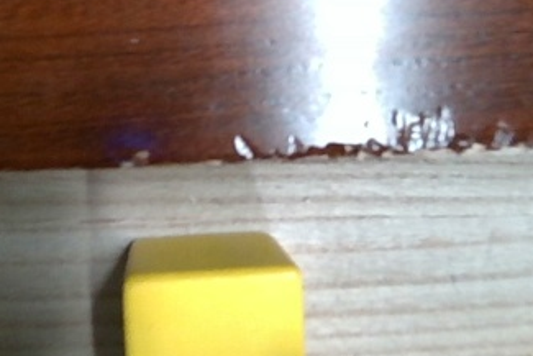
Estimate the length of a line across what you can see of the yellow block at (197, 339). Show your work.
Physical size ≈ 4.9 cm
Edges: (123, 343), (303, 335)
Apparent size = √((303 - 123)² + (343 - 335)²) = 180 px
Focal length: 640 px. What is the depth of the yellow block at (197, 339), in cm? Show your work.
Depth = focal length × physical size / apparent size = 640 × 4.9 / 180 = 17.4 cm
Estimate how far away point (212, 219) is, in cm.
21.7
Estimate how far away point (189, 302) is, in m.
0.17
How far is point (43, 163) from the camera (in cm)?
12.8
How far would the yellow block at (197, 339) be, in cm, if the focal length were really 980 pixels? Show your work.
Depth = focal length × physical size / apparent size = 980 × 4.9 / 180 = 26.7 cm
